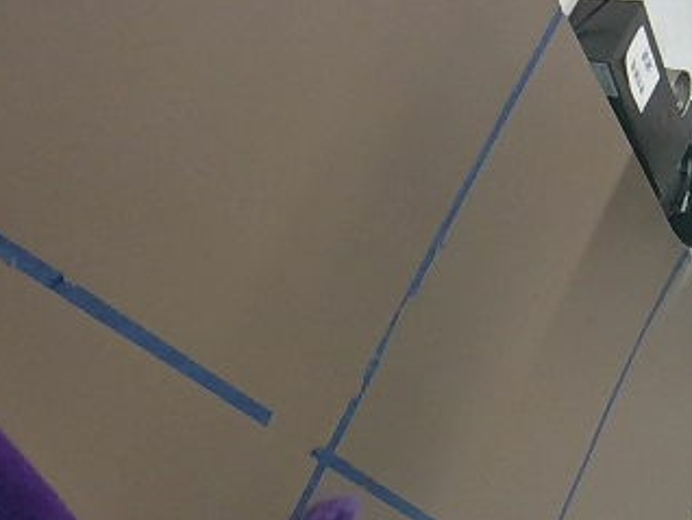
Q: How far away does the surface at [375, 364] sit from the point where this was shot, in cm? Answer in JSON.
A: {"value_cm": 73.0}
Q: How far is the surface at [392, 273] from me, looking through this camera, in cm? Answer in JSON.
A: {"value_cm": 72.2}
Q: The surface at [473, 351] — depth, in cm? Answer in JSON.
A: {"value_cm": 83.0}
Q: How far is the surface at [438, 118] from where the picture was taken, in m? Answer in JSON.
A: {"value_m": 0.724}
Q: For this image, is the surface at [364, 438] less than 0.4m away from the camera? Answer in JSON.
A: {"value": false}
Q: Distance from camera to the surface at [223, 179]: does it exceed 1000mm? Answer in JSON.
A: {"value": false}
